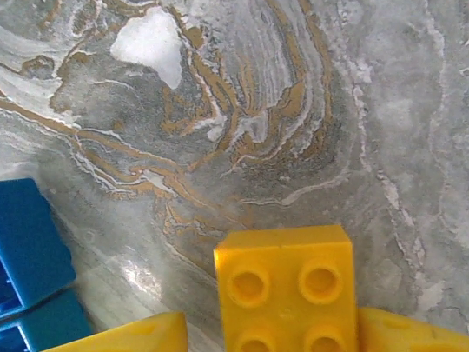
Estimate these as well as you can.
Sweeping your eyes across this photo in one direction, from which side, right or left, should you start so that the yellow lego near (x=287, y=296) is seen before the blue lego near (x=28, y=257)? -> right
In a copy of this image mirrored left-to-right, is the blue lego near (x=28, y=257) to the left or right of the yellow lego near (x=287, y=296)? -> right
